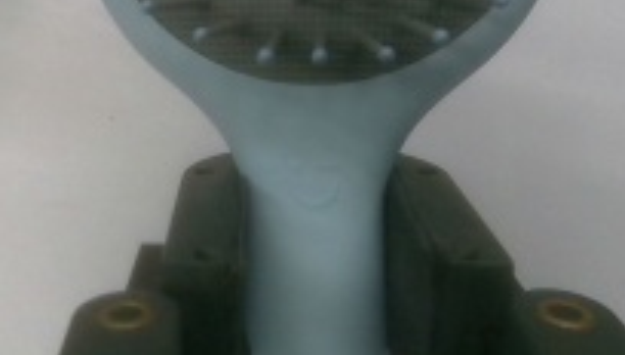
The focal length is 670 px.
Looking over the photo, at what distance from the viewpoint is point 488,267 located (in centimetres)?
7.2

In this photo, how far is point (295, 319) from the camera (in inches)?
3.40

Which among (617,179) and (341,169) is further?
(617,179)

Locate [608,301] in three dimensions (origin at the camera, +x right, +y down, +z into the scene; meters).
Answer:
(0.074, 0.031, 0.175)

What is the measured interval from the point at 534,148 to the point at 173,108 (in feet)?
0.346

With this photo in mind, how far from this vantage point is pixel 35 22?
0.215 m

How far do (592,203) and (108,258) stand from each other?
13.2 centimetres

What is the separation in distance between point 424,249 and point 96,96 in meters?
0.153

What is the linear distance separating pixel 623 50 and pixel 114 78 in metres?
0.155

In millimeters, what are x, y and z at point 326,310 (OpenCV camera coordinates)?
(2, 17, 86)

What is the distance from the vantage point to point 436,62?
8.8 cm

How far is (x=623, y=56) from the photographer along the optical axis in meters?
0.207

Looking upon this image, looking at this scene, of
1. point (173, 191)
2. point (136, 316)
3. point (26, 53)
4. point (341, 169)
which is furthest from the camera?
point (26, 53)

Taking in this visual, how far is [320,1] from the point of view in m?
0.085

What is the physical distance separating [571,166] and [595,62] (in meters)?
0.037

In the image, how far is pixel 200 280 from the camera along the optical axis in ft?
0.231

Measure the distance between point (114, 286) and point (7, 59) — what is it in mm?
89

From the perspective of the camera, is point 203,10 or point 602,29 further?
point 602,29

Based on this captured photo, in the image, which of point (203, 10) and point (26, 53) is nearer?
point (203, 10)

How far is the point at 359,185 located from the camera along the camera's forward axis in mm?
89

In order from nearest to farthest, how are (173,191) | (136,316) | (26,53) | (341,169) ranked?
(136,316) → (341,169) → (173,191) → (26,53)

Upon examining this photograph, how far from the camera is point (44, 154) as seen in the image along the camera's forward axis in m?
0.194

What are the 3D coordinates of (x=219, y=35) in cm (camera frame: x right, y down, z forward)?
(-1.2, -1.8, 8.5)
